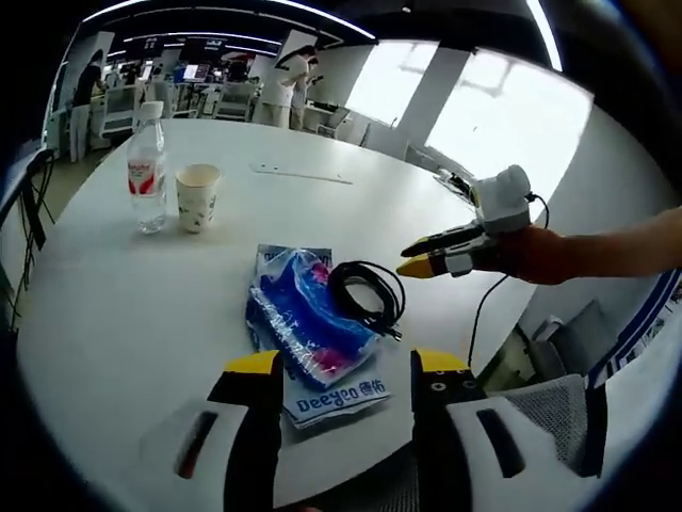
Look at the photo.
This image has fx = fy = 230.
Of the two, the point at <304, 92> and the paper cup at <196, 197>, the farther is the point at <304, 92>.
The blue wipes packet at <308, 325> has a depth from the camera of 206 millimetres.
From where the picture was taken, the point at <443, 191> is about 1185 millimetres away.
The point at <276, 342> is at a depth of 191 millimetres.
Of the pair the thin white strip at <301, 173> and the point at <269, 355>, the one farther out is the thin white strip at <301, 173>.
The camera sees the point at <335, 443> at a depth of 146 millimetres.
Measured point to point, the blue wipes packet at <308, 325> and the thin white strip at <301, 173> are 455 millimetres apart.
